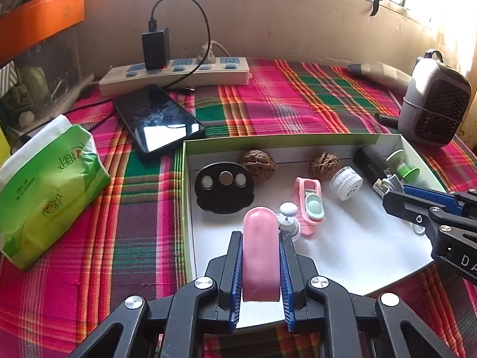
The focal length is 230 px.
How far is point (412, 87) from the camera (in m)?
0.250
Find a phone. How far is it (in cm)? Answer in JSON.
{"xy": [159, 125], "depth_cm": 23.9}
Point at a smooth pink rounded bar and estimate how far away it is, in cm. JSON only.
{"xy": [260, 285], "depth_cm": 9.6}
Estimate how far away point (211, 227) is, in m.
0.169
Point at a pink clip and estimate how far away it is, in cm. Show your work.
Location: (300, 187)
Edges: (305, 178), (311, 234)
Span in pixels = sqrt((311 - 305)**2 + (234 - 178)**2) = 56 px
Real span ~ 4.6 cm
Distance = focal length * real span / span in pixels = 230 * 4.6 / 56 = 18.9 cm
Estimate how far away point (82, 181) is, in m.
0.146
